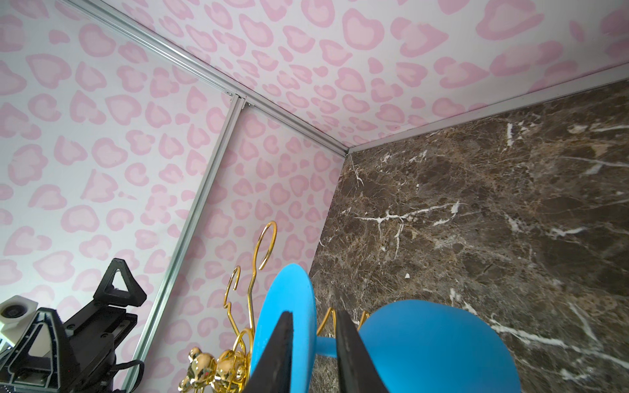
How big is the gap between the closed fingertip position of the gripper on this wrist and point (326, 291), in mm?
559

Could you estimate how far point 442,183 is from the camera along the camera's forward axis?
16.28 inches

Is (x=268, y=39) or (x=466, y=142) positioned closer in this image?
(x=466, y=142)

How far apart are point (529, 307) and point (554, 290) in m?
0.031

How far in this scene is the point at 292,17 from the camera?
15.30 inches

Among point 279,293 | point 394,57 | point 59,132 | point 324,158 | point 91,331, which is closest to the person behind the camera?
point 279,293

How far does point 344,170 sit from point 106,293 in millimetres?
633

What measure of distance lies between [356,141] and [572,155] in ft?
1.721

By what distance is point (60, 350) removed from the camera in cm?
23.2

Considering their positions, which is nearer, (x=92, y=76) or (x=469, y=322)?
(x=469, y=322)

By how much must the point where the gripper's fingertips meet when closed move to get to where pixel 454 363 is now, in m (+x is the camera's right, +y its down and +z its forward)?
(0.087, 0.043, 0.038)

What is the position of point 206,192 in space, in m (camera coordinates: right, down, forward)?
(-0.306, -0.013, 0.631)

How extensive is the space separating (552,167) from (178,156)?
2.561 feet

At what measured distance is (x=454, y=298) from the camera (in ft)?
1.088

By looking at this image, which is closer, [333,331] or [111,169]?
[333,331]

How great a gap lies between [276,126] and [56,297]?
71.2cm

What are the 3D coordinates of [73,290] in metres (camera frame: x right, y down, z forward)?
(-0.602, 0.219, 0.551)

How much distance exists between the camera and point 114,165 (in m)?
0.576

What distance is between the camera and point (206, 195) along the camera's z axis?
0.631 metres

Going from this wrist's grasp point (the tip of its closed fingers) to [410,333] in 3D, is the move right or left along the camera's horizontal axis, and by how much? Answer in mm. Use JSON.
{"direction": "right", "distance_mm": 65}

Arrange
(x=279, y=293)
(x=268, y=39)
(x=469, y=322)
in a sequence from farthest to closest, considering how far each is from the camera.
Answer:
(x=268, y=39) > (x=469, y=322) > (x=279, y=293)

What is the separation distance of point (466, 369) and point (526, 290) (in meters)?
0.213

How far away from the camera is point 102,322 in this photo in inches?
12.52

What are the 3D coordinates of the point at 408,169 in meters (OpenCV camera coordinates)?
(0.218, -0.061, 0.499)

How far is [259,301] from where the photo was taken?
29.31 inches

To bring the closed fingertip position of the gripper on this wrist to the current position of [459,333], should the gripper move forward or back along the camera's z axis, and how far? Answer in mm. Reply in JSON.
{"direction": "forward", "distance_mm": 54}

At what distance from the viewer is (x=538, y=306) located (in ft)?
0.831
